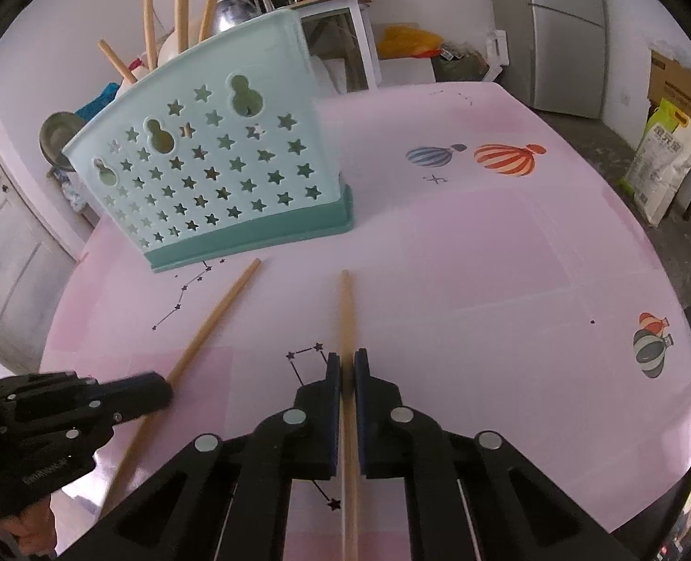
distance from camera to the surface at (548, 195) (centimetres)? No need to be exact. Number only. 18
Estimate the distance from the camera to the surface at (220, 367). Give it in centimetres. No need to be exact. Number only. 15
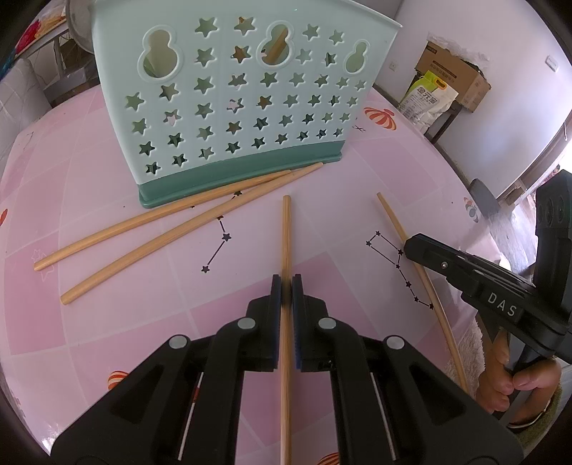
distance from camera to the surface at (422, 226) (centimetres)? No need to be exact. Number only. 19
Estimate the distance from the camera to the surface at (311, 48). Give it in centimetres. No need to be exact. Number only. 9
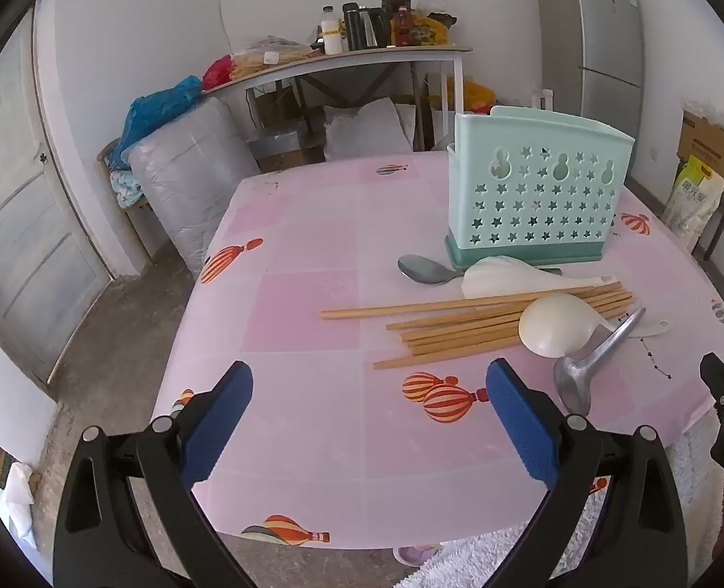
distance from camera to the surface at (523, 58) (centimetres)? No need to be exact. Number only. 144
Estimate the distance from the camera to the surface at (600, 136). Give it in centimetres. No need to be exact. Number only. 16
